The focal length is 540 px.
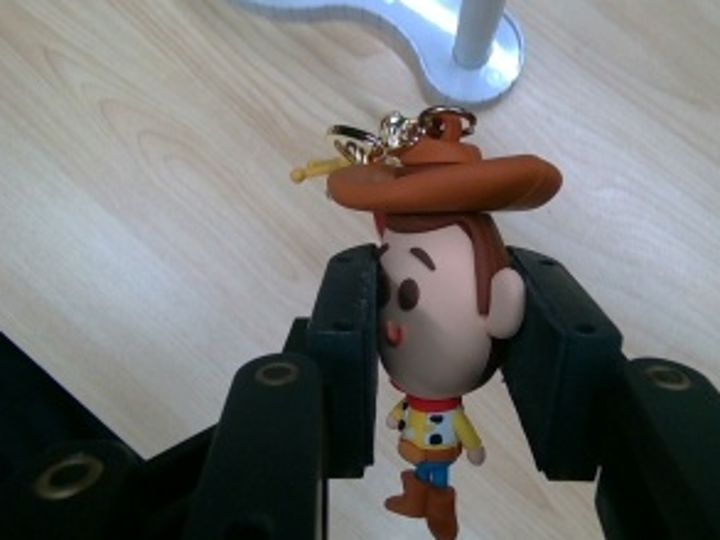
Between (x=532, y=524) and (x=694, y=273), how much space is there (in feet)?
0.55

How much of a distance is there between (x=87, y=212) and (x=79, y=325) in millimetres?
65

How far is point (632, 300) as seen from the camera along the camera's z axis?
0.29 meters

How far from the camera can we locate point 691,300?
289mm

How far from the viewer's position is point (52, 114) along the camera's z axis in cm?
32.4

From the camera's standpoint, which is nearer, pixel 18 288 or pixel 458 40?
pixel 458 40

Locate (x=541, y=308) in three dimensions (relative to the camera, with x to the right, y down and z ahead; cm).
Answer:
(2.9, 0.6, 8.2)

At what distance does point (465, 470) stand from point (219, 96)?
0.26 metres

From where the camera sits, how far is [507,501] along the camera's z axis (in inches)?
11.56

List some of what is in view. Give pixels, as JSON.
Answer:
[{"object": "cowboy keyring", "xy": [436, 310]}, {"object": "metal ring", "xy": [401, 131]}]

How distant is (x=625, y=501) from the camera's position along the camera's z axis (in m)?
0.07

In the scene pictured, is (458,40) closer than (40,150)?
Yes

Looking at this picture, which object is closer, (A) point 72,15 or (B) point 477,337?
(B) point 477,337

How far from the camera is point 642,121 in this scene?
11.61 inches

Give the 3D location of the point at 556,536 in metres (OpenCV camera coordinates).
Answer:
(0.111, 0.150, 0.291)

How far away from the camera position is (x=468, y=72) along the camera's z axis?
11.42 inches

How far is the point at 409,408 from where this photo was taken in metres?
0.10

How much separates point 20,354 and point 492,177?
0.34 meters
